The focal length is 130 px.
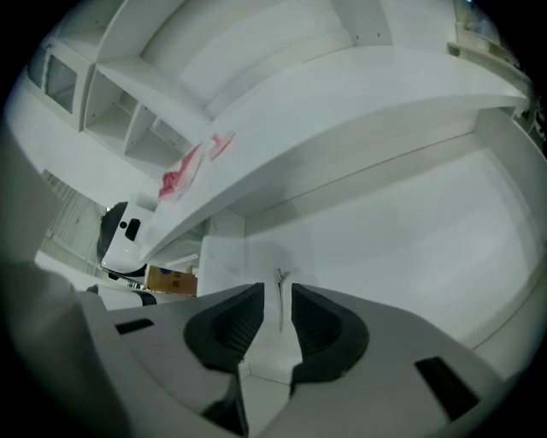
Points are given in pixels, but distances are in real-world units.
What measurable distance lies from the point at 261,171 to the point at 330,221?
13.0 cm

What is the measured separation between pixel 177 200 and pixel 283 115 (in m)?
0.195

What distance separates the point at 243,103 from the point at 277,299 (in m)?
0.469

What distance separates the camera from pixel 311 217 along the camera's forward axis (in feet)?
0.622

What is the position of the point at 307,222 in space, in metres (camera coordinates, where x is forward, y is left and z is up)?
(0.190, -0.050, -0.005)

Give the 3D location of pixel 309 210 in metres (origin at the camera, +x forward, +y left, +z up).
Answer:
(0.195, -0.055, 0.015)

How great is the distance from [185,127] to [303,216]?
48.4 cm

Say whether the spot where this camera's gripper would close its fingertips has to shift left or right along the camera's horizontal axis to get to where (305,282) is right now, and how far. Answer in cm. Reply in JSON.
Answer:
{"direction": "right", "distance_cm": 4.8}

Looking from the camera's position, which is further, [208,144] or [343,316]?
[208,144]

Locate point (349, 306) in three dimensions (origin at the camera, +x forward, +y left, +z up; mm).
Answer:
(65, -48, -55)

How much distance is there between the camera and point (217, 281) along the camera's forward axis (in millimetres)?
165

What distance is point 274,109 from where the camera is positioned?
0.397 ft

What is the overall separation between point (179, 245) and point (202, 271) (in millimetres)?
77

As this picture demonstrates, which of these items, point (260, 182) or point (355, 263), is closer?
point (260, 182)

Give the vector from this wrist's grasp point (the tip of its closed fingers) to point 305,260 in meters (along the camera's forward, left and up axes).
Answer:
(0.064, -0.050, -0.003)

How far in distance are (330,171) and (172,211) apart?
25.3cm

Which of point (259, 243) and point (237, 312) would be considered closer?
point (237, 312)

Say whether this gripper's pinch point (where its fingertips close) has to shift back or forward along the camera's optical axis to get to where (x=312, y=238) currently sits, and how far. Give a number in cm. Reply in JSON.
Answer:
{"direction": "forward", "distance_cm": 7.1}

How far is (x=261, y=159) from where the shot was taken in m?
0.083

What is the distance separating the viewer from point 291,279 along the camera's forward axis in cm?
16.9

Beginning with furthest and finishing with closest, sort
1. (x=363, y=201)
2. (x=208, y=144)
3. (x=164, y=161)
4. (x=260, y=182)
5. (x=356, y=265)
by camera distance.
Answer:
(x=164, y=161) → (x=208, y=144) → (x=363, y=201) → (x=356, y=265) → (x=260, y=182)

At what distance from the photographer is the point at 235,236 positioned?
22.4cm

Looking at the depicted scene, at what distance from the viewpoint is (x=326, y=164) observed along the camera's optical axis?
0.535 ft

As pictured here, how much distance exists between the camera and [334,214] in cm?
17.3

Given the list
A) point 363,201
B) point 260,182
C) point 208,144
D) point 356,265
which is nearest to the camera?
point 260,182

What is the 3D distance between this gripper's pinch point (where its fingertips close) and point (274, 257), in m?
0.090

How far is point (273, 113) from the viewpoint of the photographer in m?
0.115
